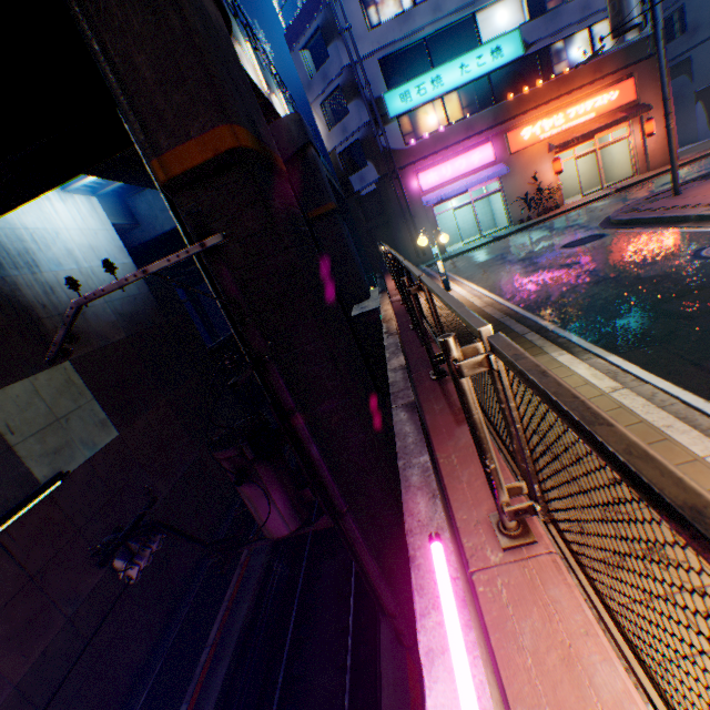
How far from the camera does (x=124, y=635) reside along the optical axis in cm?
1052

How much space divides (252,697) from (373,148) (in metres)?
24.9

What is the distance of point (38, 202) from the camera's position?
1293 centimetres

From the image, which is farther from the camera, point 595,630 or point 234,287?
point 234,287

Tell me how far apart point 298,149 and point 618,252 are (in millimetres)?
13971

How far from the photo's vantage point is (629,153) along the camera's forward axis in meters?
21.1

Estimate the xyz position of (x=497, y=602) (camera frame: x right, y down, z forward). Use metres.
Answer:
(0.73, 1.26, 1.81)

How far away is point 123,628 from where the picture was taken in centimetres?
1056

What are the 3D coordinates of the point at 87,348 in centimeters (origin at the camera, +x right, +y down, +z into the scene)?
(-960, -22, 1272)

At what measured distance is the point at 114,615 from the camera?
1045 centimetres

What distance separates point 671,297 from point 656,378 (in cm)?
295

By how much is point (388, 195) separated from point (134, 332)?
633 inches

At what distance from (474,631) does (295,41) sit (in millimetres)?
28553

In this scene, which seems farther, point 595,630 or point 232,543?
point 232,543

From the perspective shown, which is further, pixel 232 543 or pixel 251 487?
pixel 232 543

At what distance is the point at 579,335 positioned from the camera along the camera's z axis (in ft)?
21.7

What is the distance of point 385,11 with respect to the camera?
1959 cm

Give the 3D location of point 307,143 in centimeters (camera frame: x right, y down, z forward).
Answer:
(-226, -1013, 1702)

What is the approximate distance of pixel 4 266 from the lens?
11.0m

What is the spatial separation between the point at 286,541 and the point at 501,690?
48.5 feet

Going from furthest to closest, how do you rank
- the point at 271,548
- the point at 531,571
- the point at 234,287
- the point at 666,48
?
the point at 666,48, the point at 271,548, the point at 234,287, the point at 531,571

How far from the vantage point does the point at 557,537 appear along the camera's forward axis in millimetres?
1828

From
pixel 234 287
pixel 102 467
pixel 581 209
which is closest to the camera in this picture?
pixel 234 287
